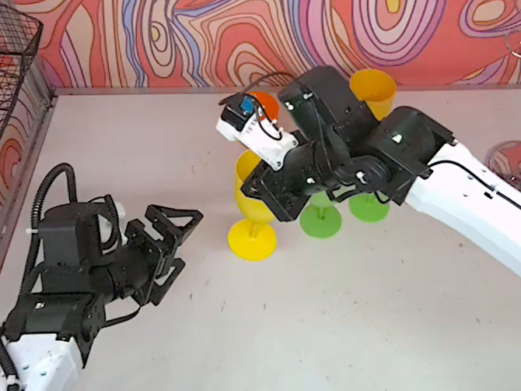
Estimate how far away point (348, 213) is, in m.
1.04
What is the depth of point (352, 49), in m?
1.21
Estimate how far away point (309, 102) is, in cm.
56.8
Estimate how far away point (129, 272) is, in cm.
68.6
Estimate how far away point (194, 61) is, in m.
1.22
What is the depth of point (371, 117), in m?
0.58
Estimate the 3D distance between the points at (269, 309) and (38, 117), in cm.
70.0
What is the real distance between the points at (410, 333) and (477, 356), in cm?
10.9
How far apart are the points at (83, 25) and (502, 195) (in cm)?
93.1
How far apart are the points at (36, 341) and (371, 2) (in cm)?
84.9
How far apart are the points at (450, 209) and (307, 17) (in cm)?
72.0
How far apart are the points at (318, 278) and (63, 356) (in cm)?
49.8
